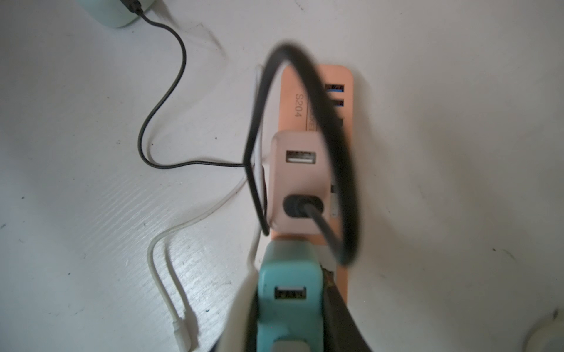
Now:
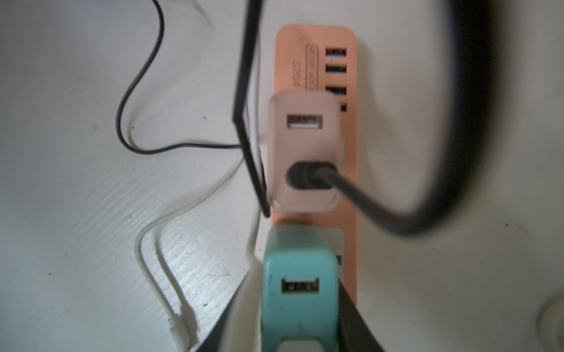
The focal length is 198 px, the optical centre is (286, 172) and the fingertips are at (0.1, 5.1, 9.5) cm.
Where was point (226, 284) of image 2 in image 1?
[227, 292]
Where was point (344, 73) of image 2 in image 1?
[341, 106]
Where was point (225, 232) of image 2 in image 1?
[229, 243]
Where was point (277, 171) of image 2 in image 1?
[276, 199]
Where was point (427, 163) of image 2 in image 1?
[419, 187]
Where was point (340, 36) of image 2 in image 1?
[338, 74]
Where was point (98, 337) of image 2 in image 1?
[107, 335]
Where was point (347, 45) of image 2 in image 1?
[344, 82]
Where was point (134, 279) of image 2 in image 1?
[144, 283]
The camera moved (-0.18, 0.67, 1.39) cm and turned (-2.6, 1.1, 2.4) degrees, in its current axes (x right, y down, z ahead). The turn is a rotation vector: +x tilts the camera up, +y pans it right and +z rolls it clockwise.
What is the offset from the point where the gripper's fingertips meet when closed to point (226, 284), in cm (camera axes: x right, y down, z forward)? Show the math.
In image 1: (227, 292)
Lens distortion: small
Corrected for the turn = (227, 292) rotated by (2.6, -1.1, -2.4) degrees = (229, 283)
Parallax in x = 229 − 226 = 3 px, too small to triangulate
Estimated depth ≈ 13.9 cm
Right of the camera ≈ -4.3 cm
Down from the camera ≈ 7.3 cm
From the fingertips = (right, down, depth) − fingertips = (-4.3, 7.3, 13.9) − (0.1, 5.1, 9.5) = (-4.4, 2.2, 4.4) cm
If I closed now, would that point be between the fingertips? no
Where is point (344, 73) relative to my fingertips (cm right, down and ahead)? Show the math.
In image 1: (341, 106)
Lens distortion: small, but non-square pixels can throw off triangulation
Estimated depth ≈ 11.9 cm
Right of the camera ≈ 3.5 cm
Down from the camera ≈ -5.6 cm
From the fingertips = (right, down, depth) − fingertips = (3.5, -5.6, 11.9) − (0.1, 5.1, 9.5) = (3.4, -10.7, 2.4) cm
If I closed now, would that point be between the fingertips? no
